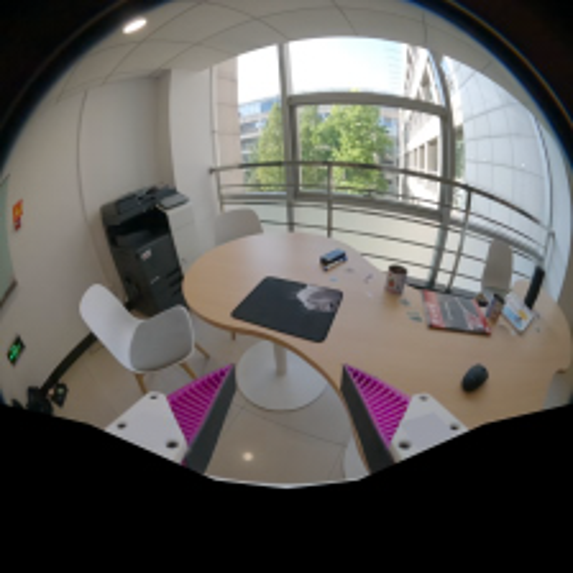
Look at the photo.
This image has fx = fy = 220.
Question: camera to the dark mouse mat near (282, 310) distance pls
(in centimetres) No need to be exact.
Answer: approx. 68 centimetres

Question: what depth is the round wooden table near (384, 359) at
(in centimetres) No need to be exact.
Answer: approx. 50 centimetres

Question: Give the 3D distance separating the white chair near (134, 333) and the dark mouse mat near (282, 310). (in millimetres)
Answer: approx. 924 millimetres

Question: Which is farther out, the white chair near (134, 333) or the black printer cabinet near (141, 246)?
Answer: the black printer cabinet

